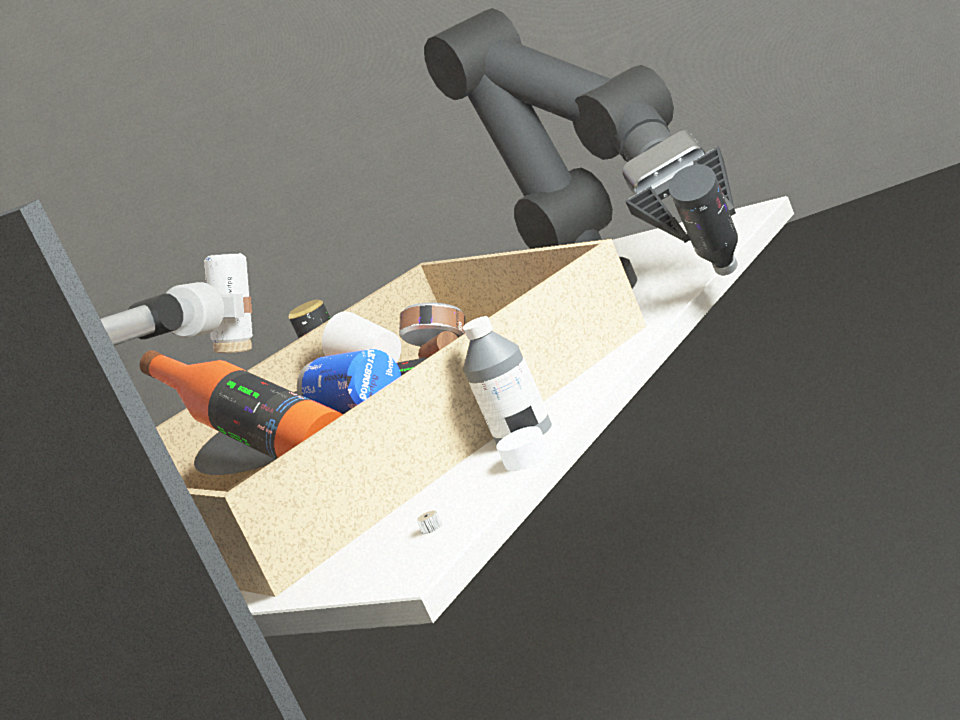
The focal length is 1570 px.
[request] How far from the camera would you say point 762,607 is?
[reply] 283 centimeters.
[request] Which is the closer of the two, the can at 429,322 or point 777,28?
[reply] The can at 429,322.
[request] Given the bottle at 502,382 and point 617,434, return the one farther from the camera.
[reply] Point 617,434.
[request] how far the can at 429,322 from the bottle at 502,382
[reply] 30 centimeters.
